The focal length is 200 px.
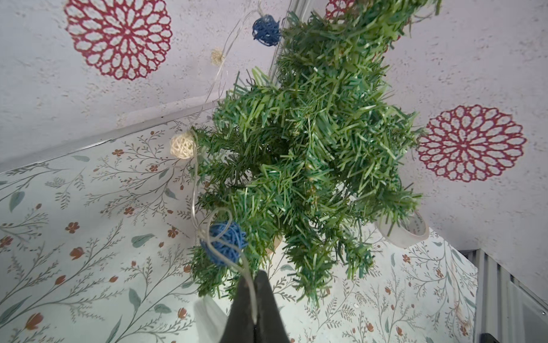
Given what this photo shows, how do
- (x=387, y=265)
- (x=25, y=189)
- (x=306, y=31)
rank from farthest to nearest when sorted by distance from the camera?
(x=387, y=265) → (x=25, y=189) → (x=306, y=31)

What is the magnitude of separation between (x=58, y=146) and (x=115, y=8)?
25.0cm

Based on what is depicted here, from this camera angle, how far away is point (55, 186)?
0.30 m

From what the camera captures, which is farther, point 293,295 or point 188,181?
point 188,181

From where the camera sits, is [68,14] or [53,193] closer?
[68,14]

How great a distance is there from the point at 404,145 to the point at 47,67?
1.590 feet

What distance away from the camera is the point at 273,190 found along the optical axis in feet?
0.57

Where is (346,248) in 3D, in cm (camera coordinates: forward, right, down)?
(18.8, 6.4, 6.5)

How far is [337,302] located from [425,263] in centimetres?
24.7

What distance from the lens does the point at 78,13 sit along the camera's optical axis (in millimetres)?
264

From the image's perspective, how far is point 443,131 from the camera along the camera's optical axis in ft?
1.68

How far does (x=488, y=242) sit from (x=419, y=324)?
0.32 m

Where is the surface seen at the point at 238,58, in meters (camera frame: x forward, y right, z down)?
(0.515, -0.095, -0.278)

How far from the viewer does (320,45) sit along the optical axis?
0.15m

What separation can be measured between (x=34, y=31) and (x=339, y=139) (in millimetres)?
417

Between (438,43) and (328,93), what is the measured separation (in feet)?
1.57

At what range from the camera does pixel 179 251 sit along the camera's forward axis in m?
0.31

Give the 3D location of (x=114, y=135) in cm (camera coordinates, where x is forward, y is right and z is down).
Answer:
(38.5, -32.6, -6.8)

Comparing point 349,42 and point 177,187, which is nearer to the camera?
point 349,42

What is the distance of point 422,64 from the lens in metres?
0.49

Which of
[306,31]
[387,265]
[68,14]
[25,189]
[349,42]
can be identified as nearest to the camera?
[349,42]

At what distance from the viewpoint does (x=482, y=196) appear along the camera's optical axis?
512 millimetres

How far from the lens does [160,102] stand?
0.45 meters
